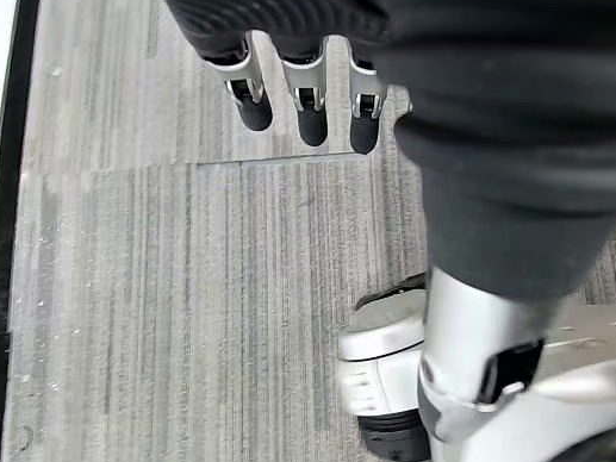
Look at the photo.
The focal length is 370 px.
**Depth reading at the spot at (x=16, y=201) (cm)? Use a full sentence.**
Looking through the camera, the spot at (x=16, y=201) is about 73.2 cm away.

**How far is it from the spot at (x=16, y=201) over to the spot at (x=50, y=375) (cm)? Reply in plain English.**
Straight-line distance, the spot at (x=16, y=201) to the spot at (x=50, y=375): 32.1 cm.

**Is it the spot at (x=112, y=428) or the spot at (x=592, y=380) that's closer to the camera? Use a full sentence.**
Of the spot at (x=112, y=428) and the spot at (x=592, y=380), the camera is closer to the spot at (x=592, y=380).

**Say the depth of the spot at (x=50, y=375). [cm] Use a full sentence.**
The spot at (x=50, y=375) sits 65.7 cm from the camera.

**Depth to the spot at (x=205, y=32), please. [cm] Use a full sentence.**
The camera is separated from the spot at (x=205, y=32) by 9.5 cm.

